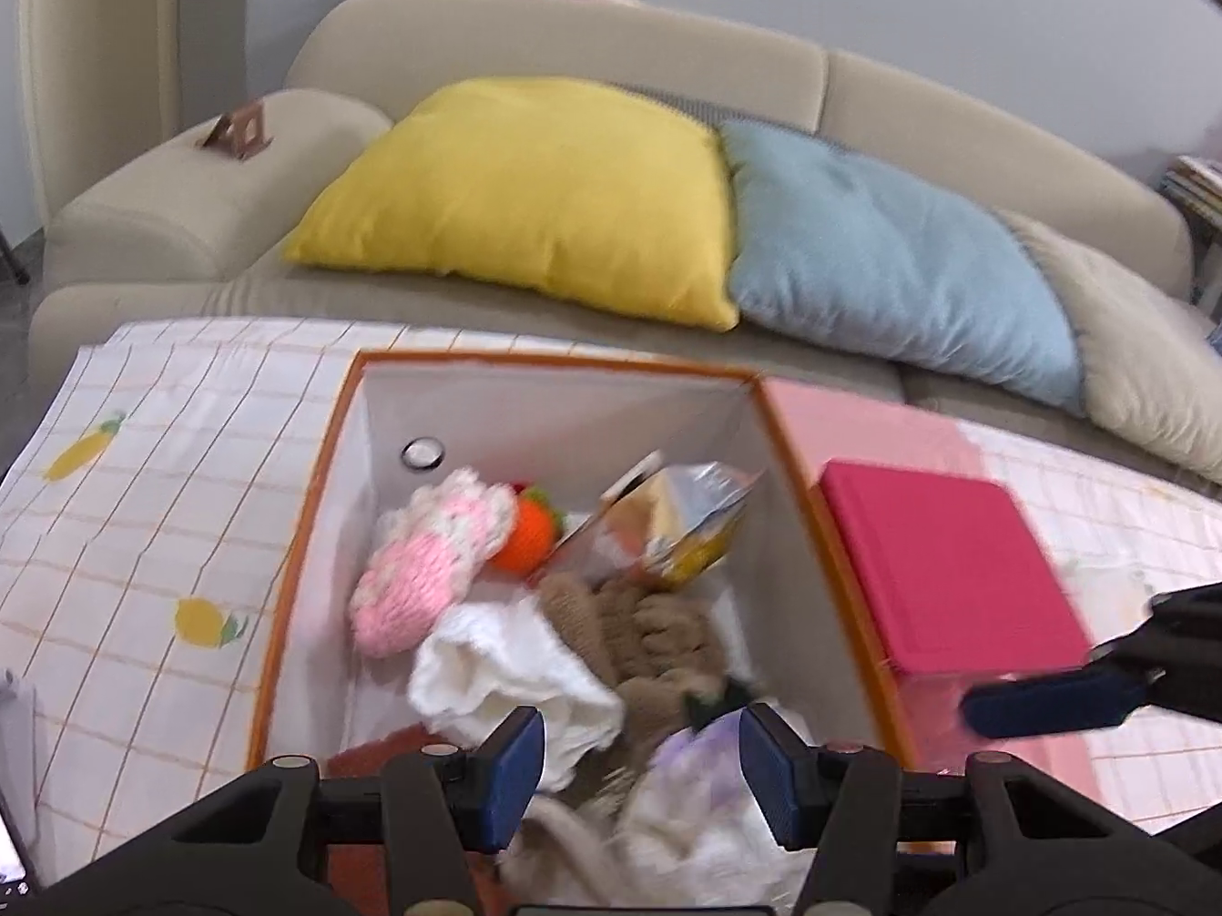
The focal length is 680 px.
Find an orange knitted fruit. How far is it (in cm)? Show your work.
Location: (534, 536)
Edge pixels: (512, 574), (544, 504)
Apparent size = sqrt((544 - 512)^2 + (574 - 504)^2) = 77 px
Actual size: about 4.1 cm
Depth = focal length * actual size / apparent size = 680 * 4.1 / 77 = 36.2 cm
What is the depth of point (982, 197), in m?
1.031
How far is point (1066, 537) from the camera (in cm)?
49.6
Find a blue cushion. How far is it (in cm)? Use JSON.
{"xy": [857, 257], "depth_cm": 55.9}
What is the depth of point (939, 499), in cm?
29.9
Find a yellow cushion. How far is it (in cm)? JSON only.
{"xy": [558, 187], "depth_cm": 53.5}
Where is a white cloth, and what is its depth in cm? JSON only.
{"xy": [488, 659], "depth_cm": 23.2}
